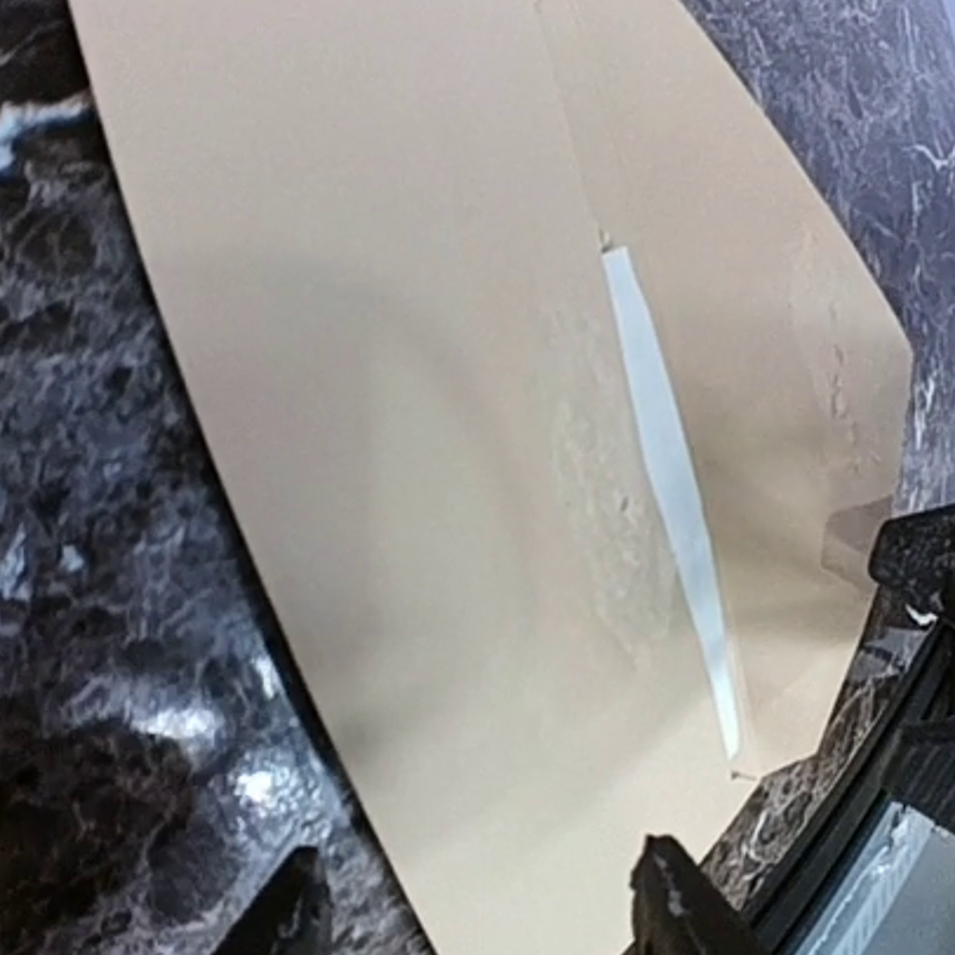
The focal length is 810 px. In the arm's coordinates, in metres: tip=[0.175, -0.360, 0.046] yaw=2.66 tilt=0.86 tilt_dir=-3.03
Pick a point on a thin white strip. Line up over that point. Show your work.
Thin white strip: pixel (662, 436)
Where the gripper would land: (329, 798)
Gap right in the picture ~ 0.077 m
Gap up in the picture ~ 0.057 m
Picture right, in the arm's axes = (cos(yaw), sin(yaw)) = (cos(2.66), sin(2.66)) = (-0.886, 0.463)
Picture up, in the arm's axes = (-sin(yaw), cos(yaw)) = (-0.463, -0.886)
Move = gap right * picture right + gap up * picture up = 0.077 * (-0.886, 0.463) + 0.057 * (-0.463, -0.886) = (-0.095, -0.015) m
Goal = tip + move = (0.175, -0.360) + (-0.095, -0.015) = (0.080, -0.375) m
Length of the move = sqrt((-0.095)**2 + (-0.015)**2) = 0.096 m
Lined up before the move (within 0.02 m)? 0.096 >= 0.02, so no
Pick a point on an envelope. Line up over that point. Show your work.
Envelope: pixel (546, 363)
Where the gripper would land: (329, 798)
Gap right in the picture ~ 0.043 m
Gap up in the picture ~ 0.070 m
Picture right, in the arm's axes = (cos(yaw), sin(yaw)) = (cos(2.66), sin(2.66)) = (-0.886, 0.463)
Picture up, in the arm's axes = (-sin(yaw), cos(yaw)) = (-0.463, -0.886)
Move = gap right * picture right + gap up * picture up = 0.043 * (-0.886, 0.463) + 0.070 * (-0.463, -0.886) = (-0.071, -0.042) m
Goal = tip + move = (0.175, -0.360) + (-0.071, -0.042) = (0.104, -0.402) m
Length of the move = sqrt((-0.071)**2 + (-0.042)**2) = 0.082 m
Lined up before the move (within 0.02 m)? 0.082 >= 0.02, so no
